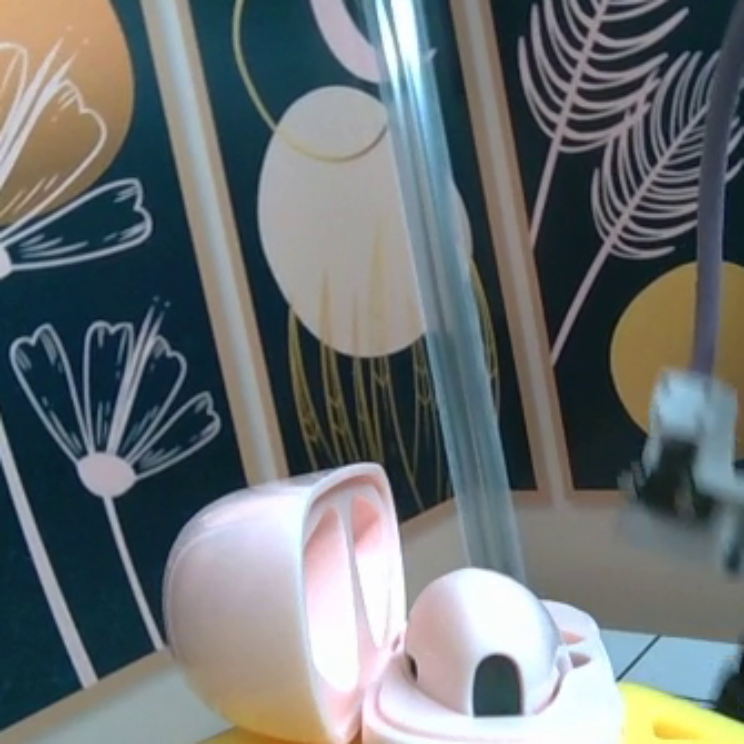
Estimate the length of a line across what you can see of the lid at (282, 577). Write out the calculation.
Physical size ≈ 2.1 cm
Edge pixels: (272, 483), (301, 741)
Size in the image = √((301 − 272)² + (741 − 483)²) = 260 px
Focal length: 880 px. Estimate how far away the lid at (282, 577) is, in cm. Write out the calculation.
Depth = focal length × physical size ÷ size in the image = 880 × 2.1 ÷ 260 = 7.1 cm
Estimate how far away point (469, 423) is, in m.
0.907
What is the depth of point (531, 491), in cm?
91.1
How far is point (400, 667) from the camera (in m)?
0.072
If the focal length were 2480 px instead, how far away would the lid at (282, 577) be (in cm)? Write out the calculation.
Depth = focal length × physical size ÷ size in the image = 2480 × 2.1 ÷ 260 = 20.0 cm
